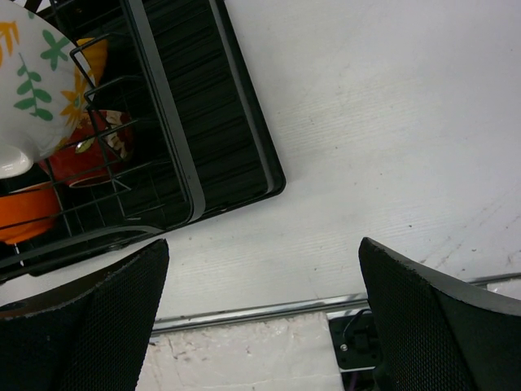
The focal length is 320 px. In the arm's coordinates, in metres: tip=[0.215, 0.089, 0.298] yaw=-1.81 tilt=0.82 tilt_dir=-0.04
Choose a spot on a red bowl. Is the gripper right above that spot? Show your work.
Red bowl: at (78, 164)
Going straight down, the gripper lands at: (311, 198)
Error right in the picture ≈ -0.233 m
Error up in the picture ≈ 0.042 m
Picture right, in the arm's axes = (cos(yaw), sin(yaw)) = (cos(-1.81), sin(-1.81)) = (-0.237, -0.972)
Picture up, in the arm's axes = (-sin(yaw), cos(yaw)) = (0.972, -0.237)
Move = error right * picture right + error up * picture up = -0.233 * (-0.237, -0.972) + 0.042 * (0.972, -0.237) = (0.096, 0.217) m
New position = tip + move = (0.215, 0.089) + (0.096, 0.217) = (0.311, 0.306) m
Length of the move = sqrt(0.096^2 + 0.217^2) = 0.237 m
Lined up (within 0.02 m)? 0.237 >= 0.02, so no
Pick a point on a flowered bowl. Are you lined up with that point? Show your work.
Flowered bowl: at (44, 87)
Going straight down, the gripper lands at: (311, 198)
Error right in the picture ≈ -0.112 m
Error up in the picture ≈ 0.075 m
Picture right, in the arm's axes = (cos(yaw), sin(yaw)) = (cos(-1.81), sin(-1.81)) = (-0.237, -0.972)
Picture up, in the arm's axes = (-sin(yaw), cos(yaw)) = (0.972, -0.237)
Move = error right * picture right + error up * picture up = -0.112 * (-0.237, -0.972) + 0.075 * (0.972, -0.237) = (0.099, 0.091) m
New position = tip + move = (0.215, 0.089) + (0.099, 0.091) = (0.314, 0.180) m
Length of the move = sqrt(0.099^2 + 0.091^2) = 0.134 m
Lined up (within 0.02 m)? 0.134 >= 0.02, so no
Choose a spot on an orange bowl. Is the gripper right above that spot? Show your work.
Orange bowl: at (24, 205)
Going straight down, the gripper lands at: (311, 198)
Error right in the picture ≈ -0.321 m
Error up in the picture ≈ -0.003 m
Picture right, in the arm's axes = (cos(yaw), sin(yaw)) = (cos(-1.81), sin(-1.81)) = (-0.237, -0.972)
Picture up, in the arm's axes = (-sin(yaw), cos(yaw)) = (0.972, -0.237)
Move = error right * picture right + error up * picture up = -0.321 * (-0.237, -0.972) + (-0.003) * (0.972, -0.237) = (0.073, 0.313) m
New position = tip + move = (0.215, 0.089) + (0.073, 0.313) = (0.288, 0.402) m
Length of the move = sqrt(0.073^2 + 0.313^2) = 0.321 m
Lined up (within 0.02 m)? 0.321 >= 0.02, so no
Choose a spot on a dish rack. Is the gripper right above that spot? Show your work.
Dish rack: at (205, 160)
Going straight down, the gripper lands at: (311, 198)
Error right in the picture ≈ -0.137 m
Error up in the picture ≈ 0.050 m
Picture right, in the arm's axes = (cos(yaw), sin(yaw)) = (cos(-1.81), sin(-1.81)) = (-0.237, -0.972)
Picture up, in the arm's axes = (-sin(yaw), cos(yaw)) = (0.972, -0.237)
Move = error right * picture right + error up * picture up = -0.137 * (-0.237, -0.972) + 0.050 * (0.972, -0.237) = (0.081, 0.121) m
New position = tip + move = (0.215, 0.089) + (0.081, 0.121) = (0.296, 0.210) m
Length of the move = sqrt(0.081^2 + 0.121^2) = 0.146 m
Lined up (within 0.02 m)? 0.146 >= 0.02, so no
